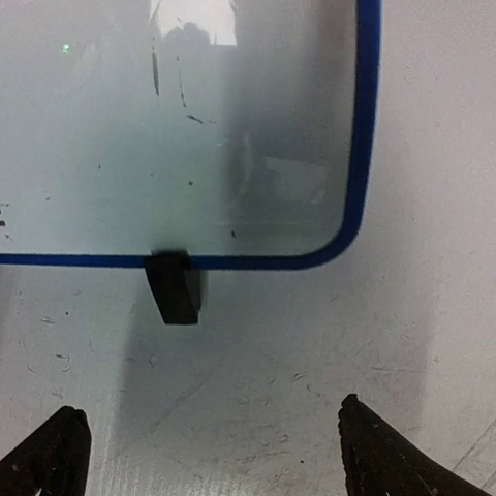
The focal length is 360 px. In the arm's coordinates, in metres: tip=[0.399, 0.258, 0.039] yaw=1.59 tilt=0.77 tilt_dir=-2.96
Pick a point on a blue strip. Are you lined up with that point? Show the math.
Blue strip: pixel (230, 262)
Spot straight below the gripper: (233, 405)
Error right in the image ≈ 0.000 m
Error up in the image ≈ 0.060 m
Image right, in the arm's axes = (cos(yaw), sin(yaw)) = (cos(1.59), sin(1.59)) = (-0.019, 1.000)
Image up, in the arm's axes = (-sin(yaw), cos(yaw)) = (-1.000, -0.019)
Move = error right × image right + error up × image up = 0.000 × (-0.019, 1.000) + 0.060 × (-1.000, -0.019) = (-0.060, -0.001) m
New position = tip + move = (0.399, 0.258) + (-0.060, -0.001) = (0.339, 0.257) m
Length of the move = √((-0.060)² + (-0.001)²) = 0.060 m
Lined up (within 0.02 m)? 0.060 ≥ 0.02, so no
